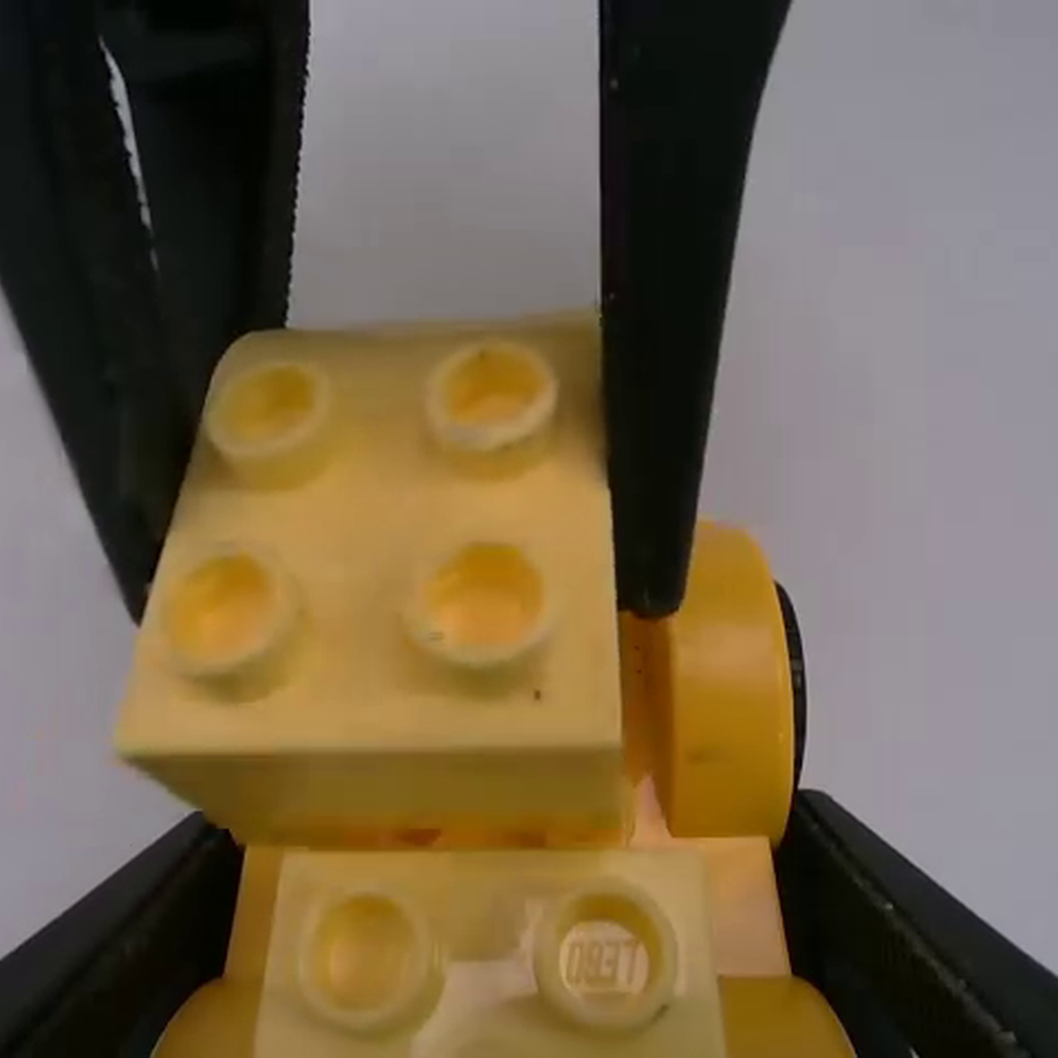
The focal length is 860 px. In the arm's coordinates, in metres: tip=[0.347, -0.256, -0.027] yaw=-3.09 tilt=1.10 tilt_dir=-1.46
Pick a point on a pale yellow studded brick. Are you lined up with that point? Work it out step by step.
Pale yellow studded brick: at (486, 955)
Where the gripper would land, going straight down: (508, 849)
Error right in the picture ≈ 0.001 m
Error up in the picture ≈ -0.016 m
Picture right, in the arm's axes = (cos(yaw), sin(yaw)) = (cos(-3.09), sin(-3.09)) = (-0.999, -0.052)
Picture up, in the arm's axes = (-sin(yaw), cos(yaw)) = (0.052, -0.999)
Move = error right × picture right + error up × picture up = 0.001 × (-0.999, -0.052) + (-0.016) × (0.052, -0.999) = (-0.002, 0.016) m
Goal = tip + move = (0.347, -0.256) + (-0.002, 0.016) = (0.345, -0.240) m
Distance to move = √((-0.002)² + 0.016²) = 0.016 m
Lined up (within 0.02 m)? 0.016 < 0.02, so yes
